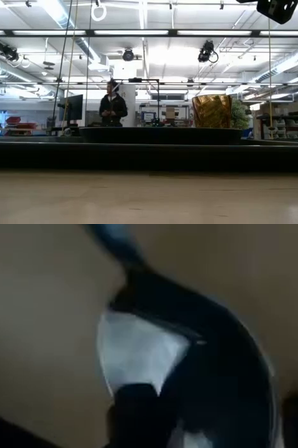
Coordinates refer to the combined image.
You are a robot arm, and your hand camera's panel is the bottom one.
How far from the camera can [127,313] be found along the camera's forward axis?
0.09 metres

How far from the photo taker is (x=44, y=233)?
3.24 inches

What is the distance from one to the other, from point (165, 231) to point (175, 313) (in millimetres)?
19

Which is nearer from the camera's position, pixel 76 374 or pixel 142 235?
pixel 142 235

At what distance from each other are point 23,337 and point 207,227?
0.158ft

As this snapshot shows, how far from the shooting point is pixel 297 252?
0.270ft

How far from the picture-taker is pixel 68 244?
83 millimetres

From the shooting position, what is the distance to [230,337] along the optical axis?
0.307 ft

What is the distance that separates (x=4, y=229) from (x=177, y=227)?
0.03m

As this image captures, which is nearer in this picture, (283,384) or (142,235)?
(142,235)

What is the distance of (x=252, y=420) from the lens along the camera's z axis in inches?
4.28

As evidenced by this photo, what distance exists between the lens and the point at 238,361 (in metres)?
0.10

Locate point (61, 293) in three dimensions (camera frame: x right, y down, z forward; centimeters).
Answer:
(-1.8, -0.9, 9.0)

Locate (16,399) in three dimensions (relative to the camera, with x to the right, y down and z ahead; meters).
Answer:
(-0.033, 0.016, 0.109)

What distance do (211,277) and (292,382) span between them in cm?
3.8

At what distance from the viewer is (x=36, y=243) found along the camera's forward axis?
84 millimetres
